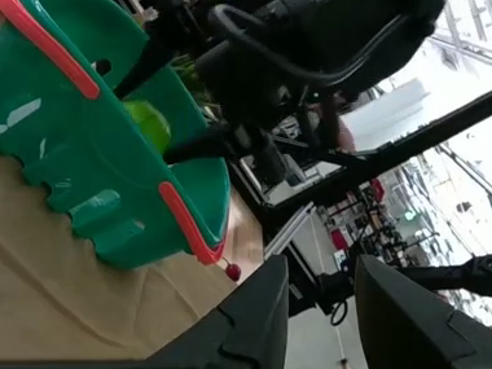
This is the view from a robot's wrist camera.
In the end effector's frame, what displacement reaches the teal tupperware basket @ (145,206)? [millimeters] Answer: left: 111, down: 45, forward: 176
